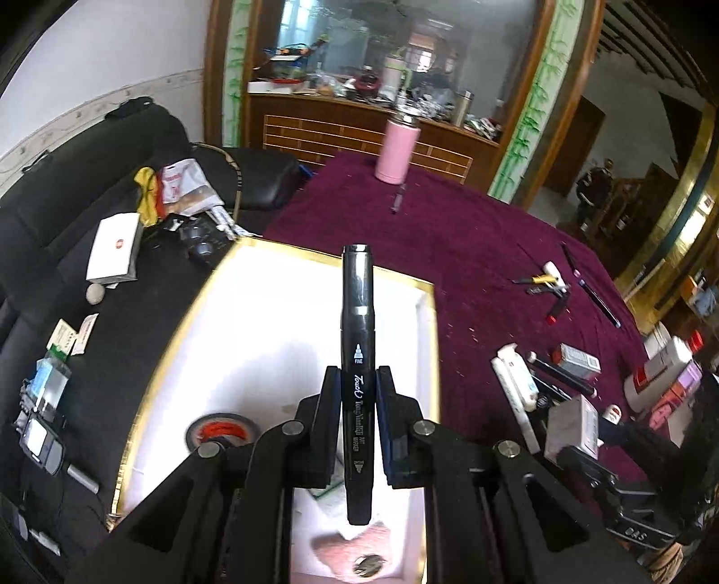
pixel <536, 307> distance from pixel <179, 431> (millimetres) ... 517
pixel <179, 431> z-depth (millimetres) ... 182
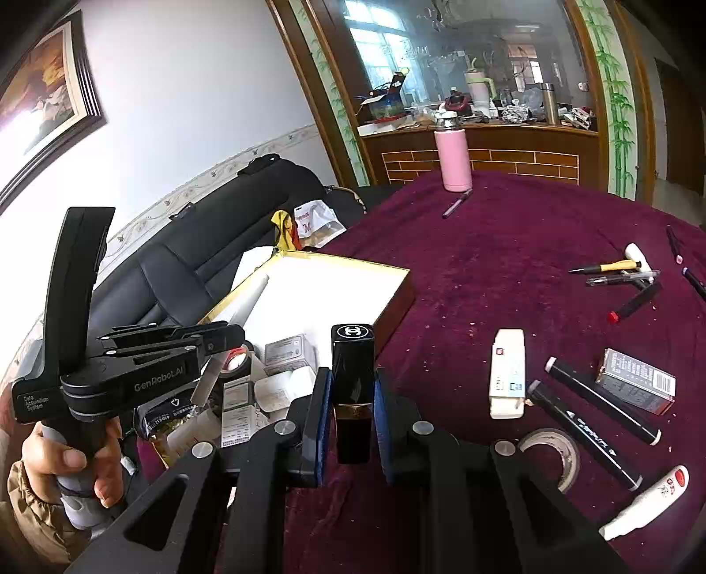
pixel <352, 218> distance from pixel <196, 237> (millimetres) ... 717
pixel <352, 218> z-depth (millimetres) ... 1214
